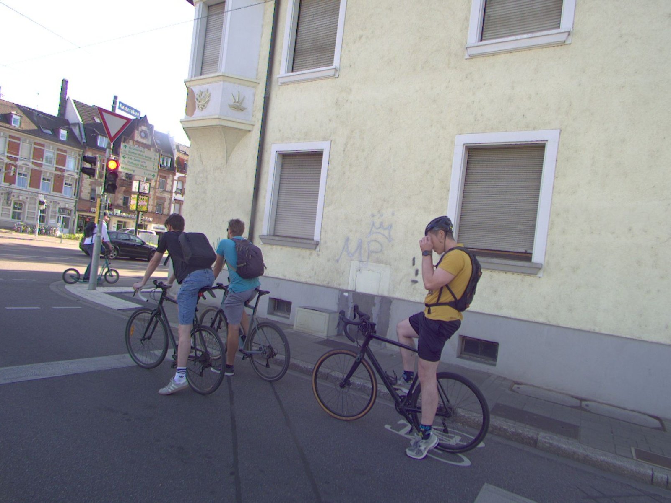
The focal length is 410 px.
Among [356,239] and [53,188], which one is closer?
[356,239]

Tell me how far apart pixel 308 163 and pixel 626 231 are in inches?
224

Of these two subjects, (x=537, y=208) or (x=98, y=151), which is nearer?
(x=537, y=208)

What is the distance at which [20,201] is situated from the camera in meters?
50.3

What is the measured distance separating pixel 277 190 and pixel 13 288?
6248 millimetres

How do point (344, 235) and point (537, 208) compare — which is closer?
point (537, 208)

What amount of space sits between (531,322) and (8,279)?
1184cm

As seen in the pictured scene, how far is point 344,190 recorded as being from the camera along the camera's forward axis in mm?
7924

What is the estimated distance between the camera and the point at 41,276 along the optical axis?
11.8 m

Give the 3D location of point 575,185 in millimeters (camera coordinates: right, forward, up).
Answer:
(3441, 5899, 915)

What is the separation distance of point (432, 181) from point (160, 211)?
66.4 m

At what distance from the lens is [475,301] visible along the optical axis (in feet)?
11.4

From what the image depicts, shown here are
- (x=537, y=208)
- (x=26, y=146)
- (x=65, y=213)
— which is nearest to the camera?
(x=537, y=208)

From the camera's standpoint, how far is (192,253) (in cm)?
420

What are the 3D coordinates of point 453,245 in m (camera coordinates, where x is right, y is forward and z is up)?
(1.02, 3.57, 0.05)

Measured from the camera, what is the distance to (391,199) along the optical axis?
7385 millimetres

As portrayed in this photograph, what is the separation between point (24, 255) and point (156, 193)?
50.9 metres

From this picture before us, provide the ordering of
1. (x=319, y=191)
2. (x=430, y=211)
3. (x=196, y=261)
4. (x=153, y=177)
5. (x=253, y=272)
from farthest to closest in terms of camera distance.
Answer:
(x=153, y=177) > (x=319, y=191) > (x=430, y=211) > (x=253, y=272) > (x=196, y=261)

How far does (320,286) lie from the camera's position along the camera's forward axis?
8038 millimetres

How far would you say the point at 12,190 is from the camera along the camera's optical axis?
4933cm

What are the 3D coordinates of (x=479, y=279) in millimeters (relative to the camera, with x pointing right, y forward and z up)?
(1213, 3440, -228)

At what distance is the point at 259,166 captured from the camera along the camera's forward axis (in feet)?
29.6

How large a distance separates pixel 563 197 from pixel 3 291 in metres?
10.6
